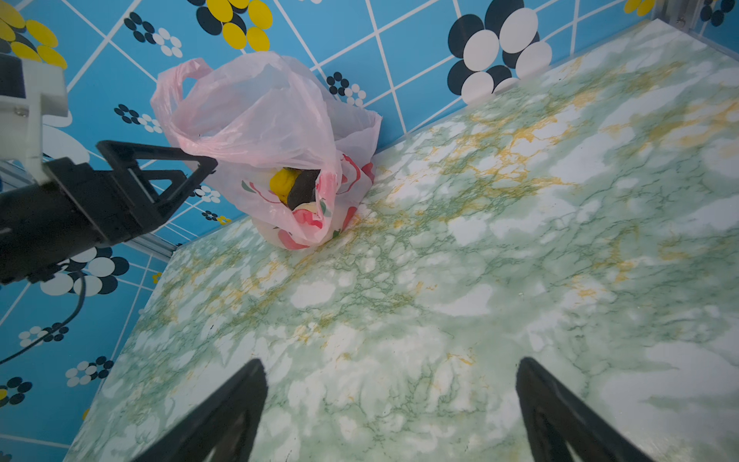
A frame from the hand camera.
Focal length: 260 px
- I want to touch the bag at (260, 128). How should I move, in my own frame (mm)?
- 131mm left, 54mm up and 219mm forward.
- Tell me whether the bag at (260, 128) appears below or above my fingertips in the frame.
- Above.
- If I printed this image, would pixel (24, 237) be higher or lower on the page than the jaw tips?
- Higher.
